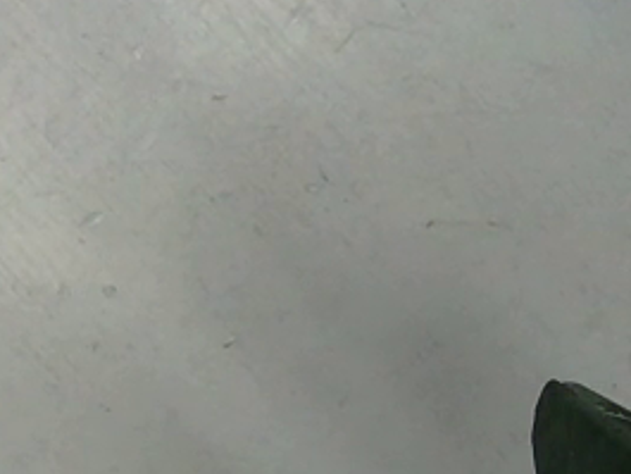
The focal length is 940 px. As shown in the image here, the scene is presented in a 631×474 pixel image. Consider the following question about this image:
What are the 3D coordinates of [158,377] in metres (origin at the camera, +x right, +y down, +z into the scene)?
(-0.047, 0.042, 0.278)

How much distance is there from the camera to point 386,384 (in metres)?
0.282

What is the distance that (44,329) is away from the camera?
274mm

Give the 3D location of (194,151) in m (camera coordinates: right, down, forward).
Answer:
(-0.035, -0.024, 0.269)

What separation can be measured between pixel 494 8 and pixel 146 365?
14.3 cm

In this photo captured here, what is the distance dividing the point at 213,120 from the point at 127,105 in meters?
0.025

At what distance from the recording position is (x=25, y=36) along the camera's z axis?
261 mm

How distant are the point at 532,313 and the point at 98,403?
13.3cm

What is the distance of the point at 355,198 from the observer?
27.4 cm

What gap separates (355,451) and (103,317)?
0.086 m

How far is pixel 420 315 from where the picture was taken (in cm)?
28.0

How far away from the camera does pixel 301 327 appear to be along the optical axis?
0.913ft

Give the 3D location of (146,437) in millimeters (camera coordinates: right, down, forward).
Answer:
(-51, 61, 281)

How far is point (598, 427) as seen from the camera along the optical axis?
0.123 meters

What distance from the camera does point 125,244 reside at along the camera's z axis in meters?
0.272

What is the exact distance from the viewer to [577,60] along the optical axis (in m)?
0.271

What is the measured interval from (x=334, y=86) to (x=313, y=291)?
2.34 inches

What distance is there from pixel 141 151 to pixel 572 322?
13.7cm
